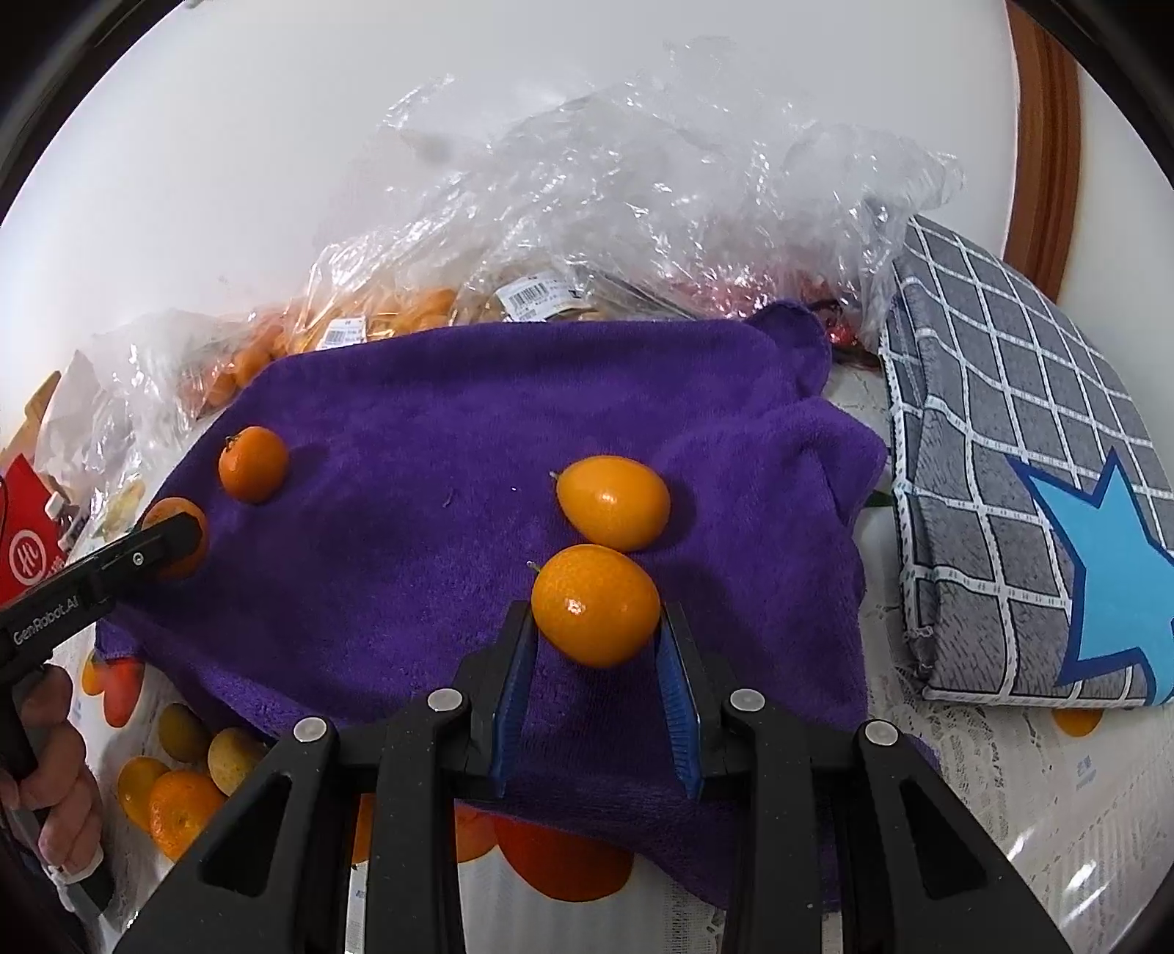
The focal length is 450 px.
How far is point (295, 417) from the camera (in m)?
0.244
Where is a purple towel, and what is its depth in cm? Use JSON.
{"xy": [340, 597], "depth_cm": 15.6}
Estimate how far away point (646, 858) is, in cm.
9.2
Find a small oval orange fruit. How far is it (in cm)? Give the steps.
Pixel: (593, 601)
Endpoints: (546, 563), (644, 645)
Apparent size = √((644 - 546)² + (645 - 563)²) = 128 px
Physical size ≈ 3.2 cm
Distance = focal length × physical size / apparent size = 450 × 3.2 / 128 = 11.2 cm
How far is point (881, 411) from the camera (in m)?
0.208
